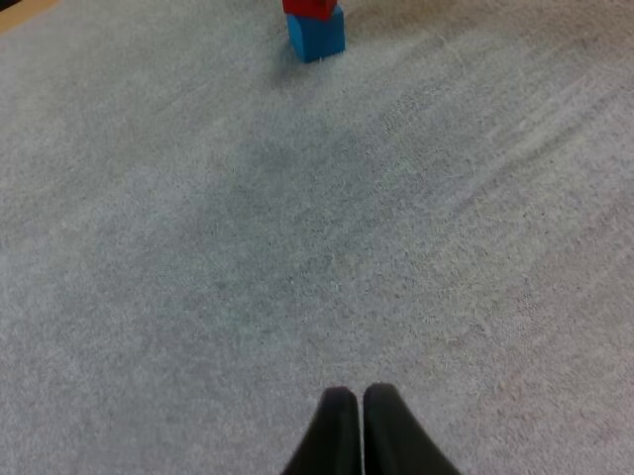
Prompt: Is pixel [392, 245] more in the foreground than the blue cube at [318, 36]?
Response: yes

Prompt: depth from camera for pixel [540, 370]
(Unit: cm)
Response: 37.1

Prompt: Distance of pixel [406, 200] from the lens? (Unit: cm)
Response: 44.5

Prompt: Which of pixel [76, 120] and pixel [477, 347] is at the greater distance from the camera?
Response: pixel [76, 120]

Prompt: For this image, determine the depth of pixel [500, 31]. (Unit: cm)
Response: 53.4

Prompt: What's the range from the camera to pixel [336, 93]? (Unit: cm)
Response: 50.7

